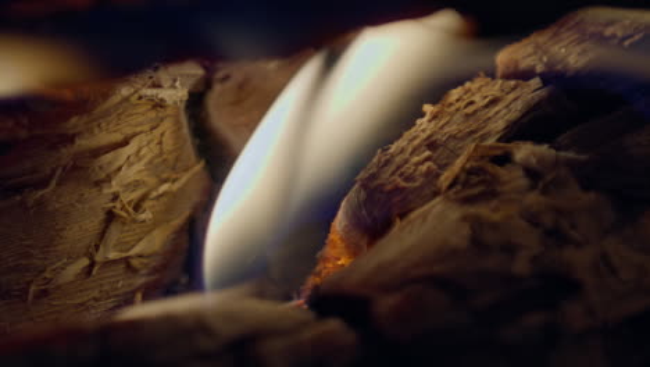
From the lens, the burning log at column 435, row 155 is about 9 centimetres away.
